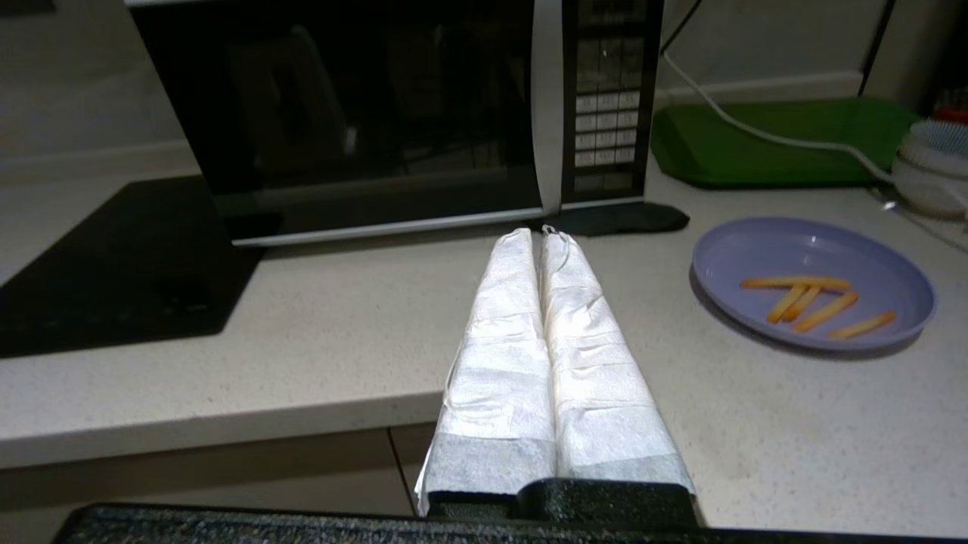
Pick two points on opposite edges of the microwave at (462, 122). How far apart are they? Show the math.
Actual size ≈ 47.9 cm
Endpoints: (180, 122), (649, 122)
Size in pixels = 649 − 180 = 469 px
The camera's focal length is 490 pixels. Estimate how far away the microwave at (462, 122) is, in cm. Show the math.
Depth = focal length × actual size ÷ size in pixels = 490 × 47.9 ÷ 469 = 50.0 cm
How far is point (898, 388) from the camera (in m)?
0.363
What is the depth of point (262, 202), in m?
0.539
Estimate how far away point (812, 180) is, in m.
0.616
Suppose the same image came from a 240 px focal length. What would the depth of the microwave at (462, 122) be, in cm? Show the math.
Depth = focal length × actual size ÷ size in pixels = 240 × 47.9 ÷ 469 = 24.5 cm
